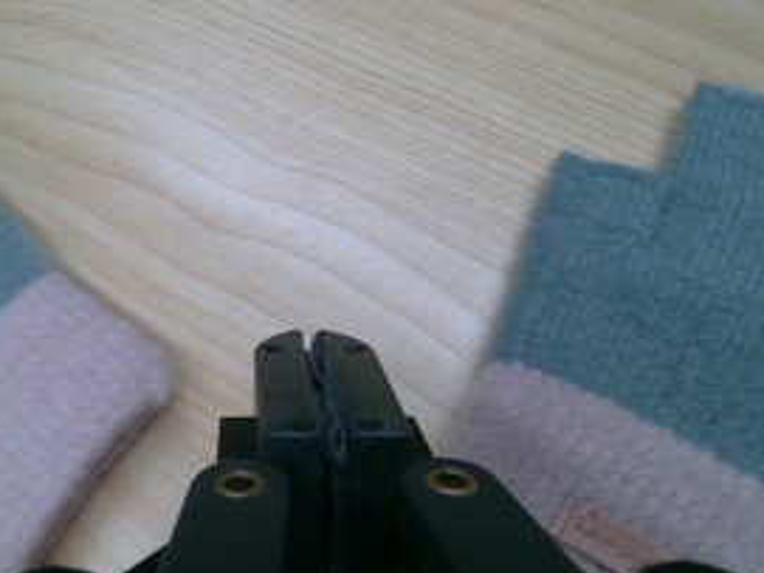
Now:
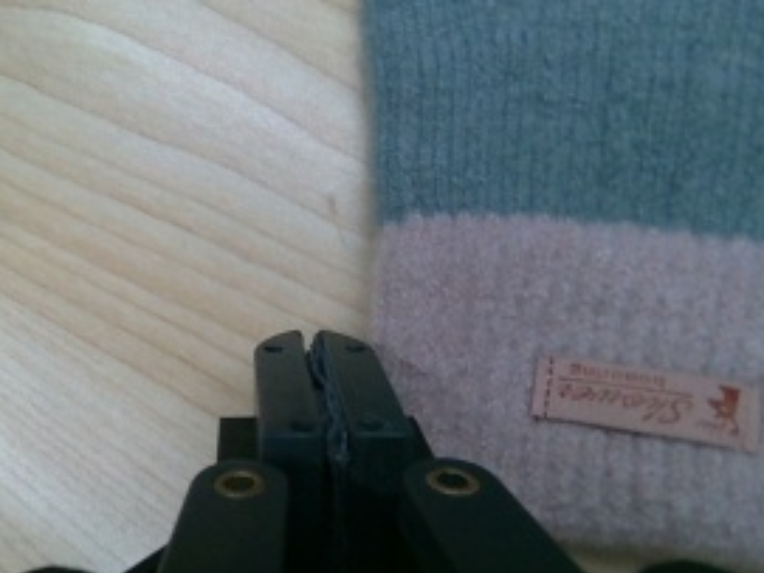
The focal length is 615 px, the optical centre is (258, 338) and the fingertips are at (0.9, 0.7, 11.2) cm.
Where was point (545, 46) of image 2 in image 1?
[658, 286]
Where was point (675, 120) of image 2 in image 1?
[734, 375]
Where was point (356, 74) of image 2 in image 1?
[512, 253]
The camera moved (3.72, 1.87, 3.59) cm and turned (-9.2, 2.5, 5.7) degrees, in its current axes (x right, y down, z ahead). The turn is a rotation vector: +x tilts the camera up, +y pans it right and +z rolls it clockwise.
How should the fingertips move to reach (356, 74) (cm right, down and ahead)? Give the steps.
In image 1: (512, 253)
Lens distortion: small
With the camera's turn undone = (512, 253) rotated by (9.2, -2.5, -5.7) degrees = (476, 127)
Shift in x = 476 − 356 = 120 px
Pixels from centre = 476 − 258 = 218 px
Depth = (focal length × move right − pixels from centre × move ahead) / shift = (615 × 3.72 − 218 × 3.59) / 120 = (2287.8 − 782.62) / 120 = 1505.18 / 120 = 12.5 cm
Right of the camera = (x − centre x) × depth / focal length = (356 − 258) × 12.5 / 615 = 2.0 cm
Down from the camera = (y − centre y) × depth / focal length = (74 − 338) × 12.5 / 615 = -5.4 cm
Offset = (right, down, depth) − fingertips = (2.0, -5.4, 12.5) − (0.9, 0.7, 11.2) = (1.1, -6.1, 1.3) cm
Between the fingers? no
